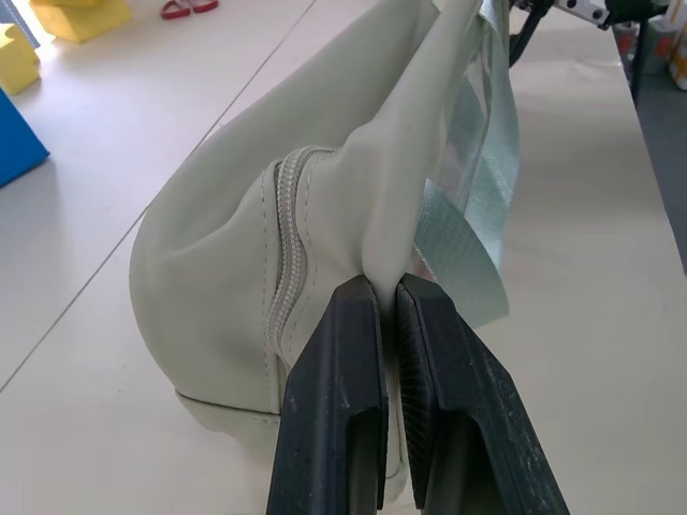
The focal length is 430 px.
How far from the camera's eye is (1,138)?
1.246ft

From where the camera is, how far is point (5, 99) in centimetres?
37.1

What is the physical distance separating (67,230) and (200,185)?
289 millimetres

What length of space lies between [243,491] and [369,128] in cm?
17.4

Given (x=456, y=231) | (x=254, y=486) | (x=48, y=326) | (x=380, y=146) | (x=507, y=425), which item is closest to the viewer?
(x=507, y=425)

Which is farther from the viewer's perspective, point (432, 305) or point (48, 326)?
point (48, 326)

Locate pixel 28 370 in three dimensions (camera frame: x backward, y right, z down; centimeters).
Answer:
(-25.5, -19.3, 6.8)

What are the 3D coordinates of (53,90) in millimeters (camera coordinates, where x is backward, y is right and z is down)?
(-527, -367, -212)

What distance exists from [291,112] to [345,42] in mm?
38

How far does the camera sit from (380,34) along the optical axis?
0.158 meters

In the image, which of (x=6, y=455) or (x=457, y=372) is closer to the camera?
(x=457, y=372)

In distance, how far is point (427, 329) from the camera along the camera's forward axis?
7.2 cm

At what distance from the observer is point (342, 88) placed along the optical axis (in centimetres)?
14.3

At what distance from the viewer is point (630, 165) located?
0.321 metres

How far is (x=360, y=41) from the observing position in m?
0.153

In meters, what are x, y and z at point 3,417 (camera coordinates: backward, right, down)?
(-0.236, -0.192, 0.090)

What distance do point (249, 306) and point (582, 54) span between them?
49.3 centimetres

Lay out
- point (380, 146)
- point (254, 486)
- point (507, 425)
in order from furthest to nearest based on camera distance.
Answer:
point (254, 486), point (380, 146), point (507, 425)

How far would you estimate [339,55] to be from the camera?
0.487 ft

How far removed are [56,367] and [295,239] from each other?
9.14 inches

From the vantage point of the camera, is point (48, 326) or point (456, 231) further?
point (48, 326)

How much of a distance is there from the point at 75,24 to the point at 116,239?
48.3 centimetres

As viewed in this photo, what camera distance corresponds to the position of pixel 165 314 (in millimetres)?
118
